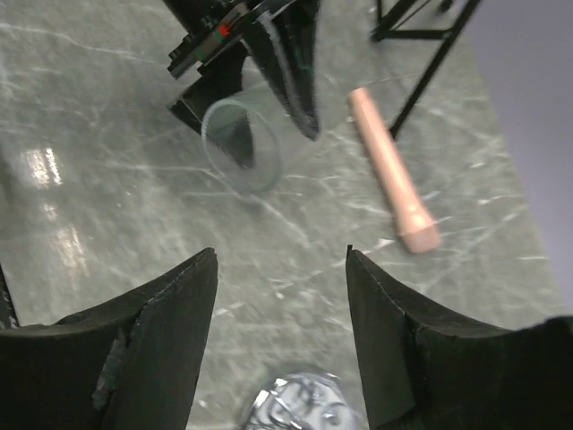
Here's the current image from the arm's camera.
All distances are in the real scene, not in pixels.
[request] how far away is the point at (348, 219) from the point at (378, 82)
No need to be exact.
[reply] approx. 21 cm
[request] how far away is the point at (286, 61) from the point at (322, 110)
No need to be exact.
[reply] approx. 27 cm
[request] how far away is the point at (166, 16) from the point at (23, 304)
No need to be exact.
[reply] approx. 36 cm
